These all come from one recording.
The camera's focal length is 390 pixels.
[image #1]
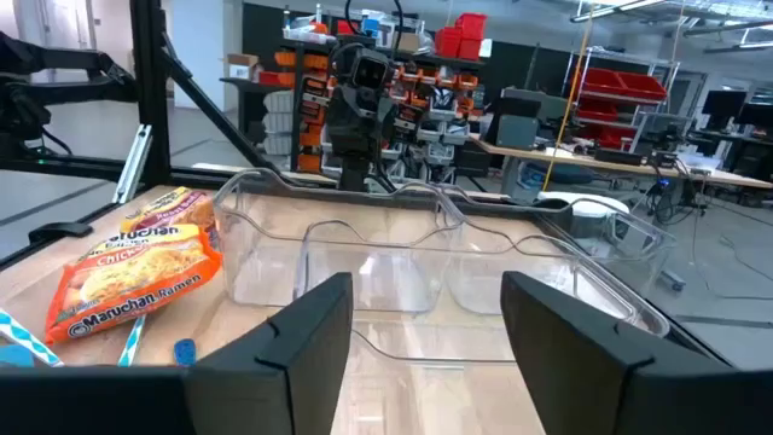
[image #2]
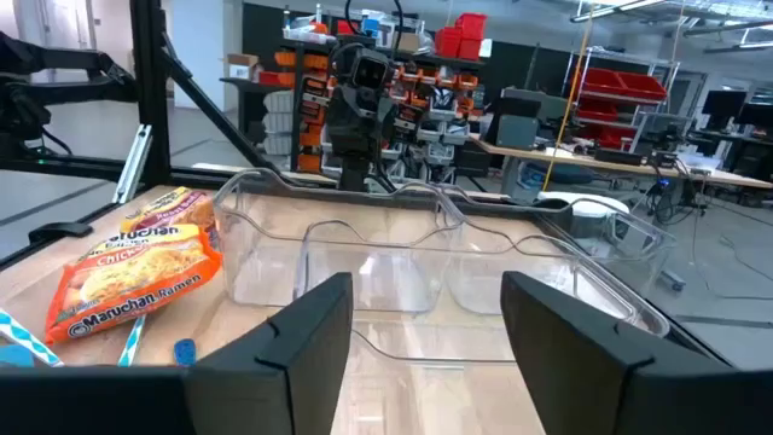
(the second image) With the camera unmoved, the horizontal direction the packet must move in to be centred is right.
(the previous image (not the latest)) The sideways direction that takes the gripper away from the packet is right.
